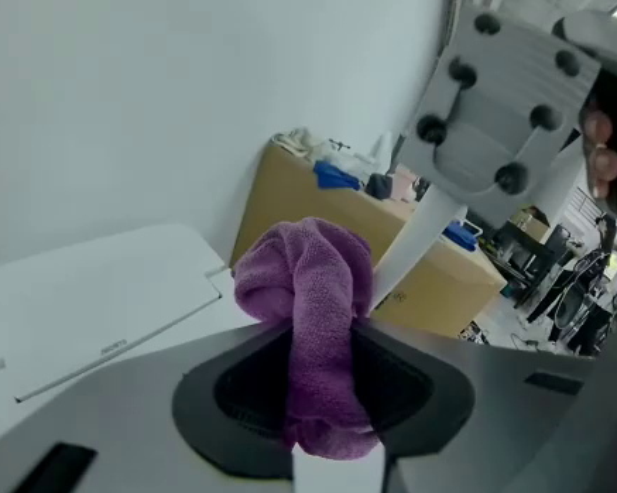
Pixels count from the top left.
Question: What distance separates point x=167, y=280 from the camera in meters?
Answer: 0.292 m

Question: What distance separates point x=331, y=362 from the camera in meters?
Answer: 0.092 m

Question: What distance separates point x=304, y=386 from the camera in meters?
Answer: 0.090 m

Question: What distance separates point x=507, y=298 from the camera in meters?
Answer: 2.321 m

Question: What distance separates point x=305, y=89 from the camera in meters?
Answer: 0.578 m

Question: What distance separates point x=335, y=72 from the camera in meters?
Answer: 0.631 m

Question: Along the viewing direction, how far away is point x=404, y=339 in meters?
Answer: 0.083 m

